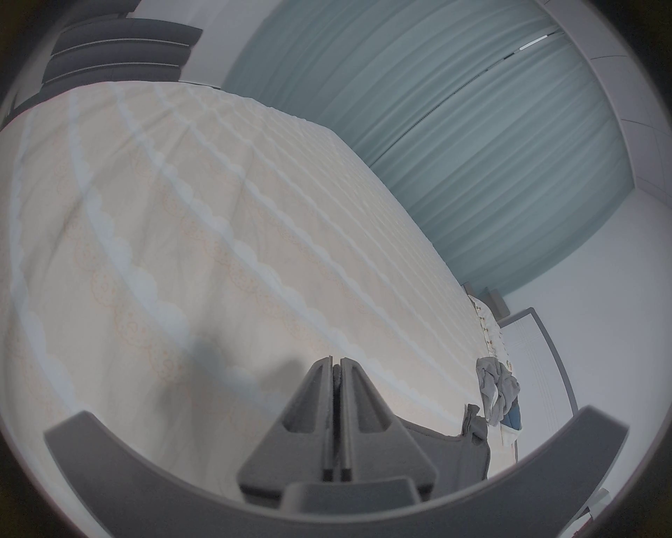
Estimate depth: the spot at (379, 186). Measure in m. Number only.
0.816

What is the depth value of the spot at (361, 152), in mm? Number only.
1116

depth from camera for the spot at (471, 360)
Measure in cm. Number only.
46.9

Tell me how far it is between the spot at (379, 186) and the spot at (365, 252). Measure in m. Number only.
0.656

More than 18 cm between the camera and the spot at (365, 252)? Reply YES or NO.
YES.

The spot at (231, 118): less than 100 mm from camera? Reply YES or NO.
NO.

